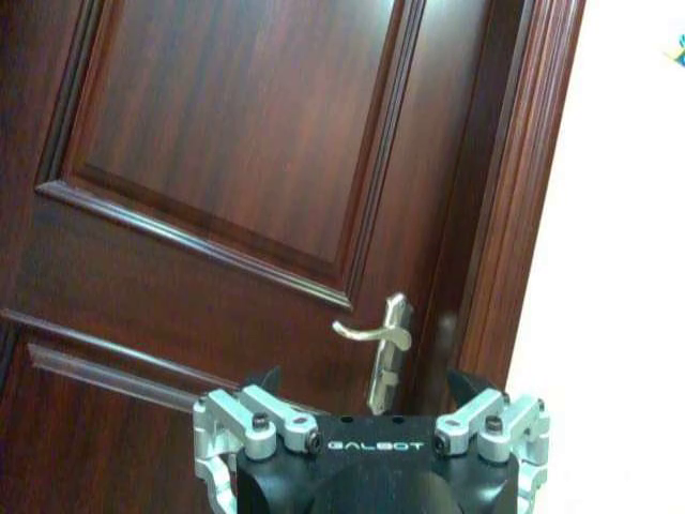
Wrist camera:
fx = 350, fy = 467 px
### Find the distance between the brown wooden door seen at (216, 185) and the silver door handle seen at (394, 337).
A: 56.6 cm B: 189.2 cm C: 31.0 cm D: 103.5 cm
C: 31.0 cm

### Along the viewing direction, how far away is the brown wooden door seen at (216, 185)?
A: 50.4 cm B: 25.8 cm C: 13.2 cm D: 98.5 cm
A: 50.4 cm

